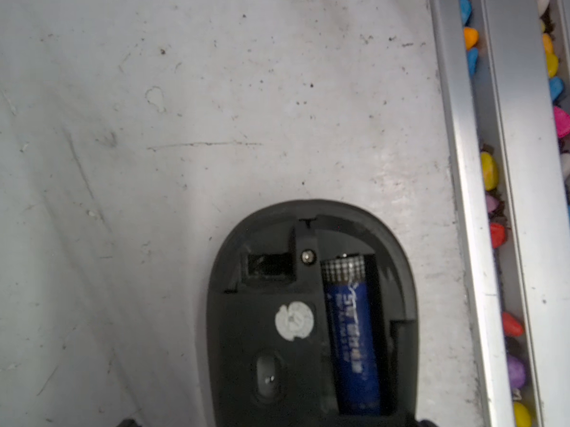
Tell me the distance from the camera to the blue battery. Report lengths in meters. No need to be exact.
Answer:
It's about 0.09 m away.
